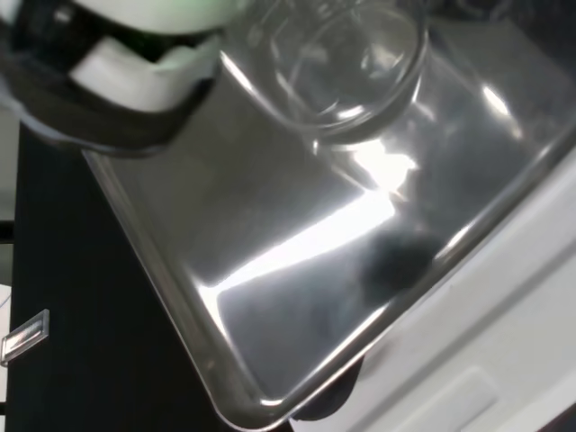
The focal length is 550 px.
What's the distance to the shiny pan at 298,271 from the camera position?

147 millimeters

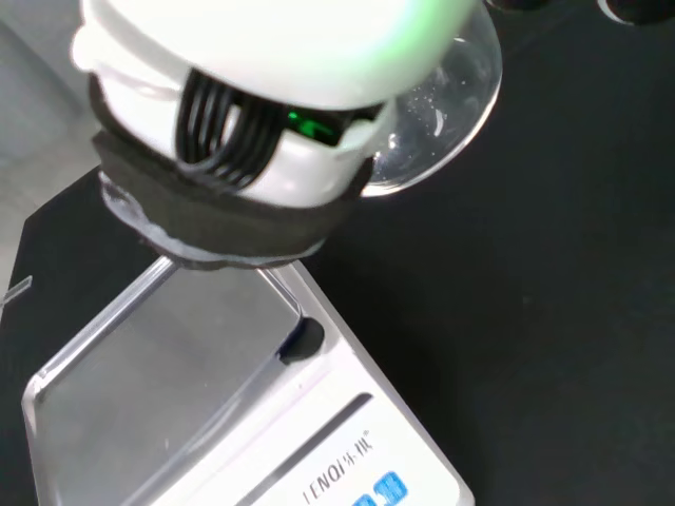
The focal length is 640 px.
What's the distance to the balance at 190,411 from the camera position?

367 millimeters

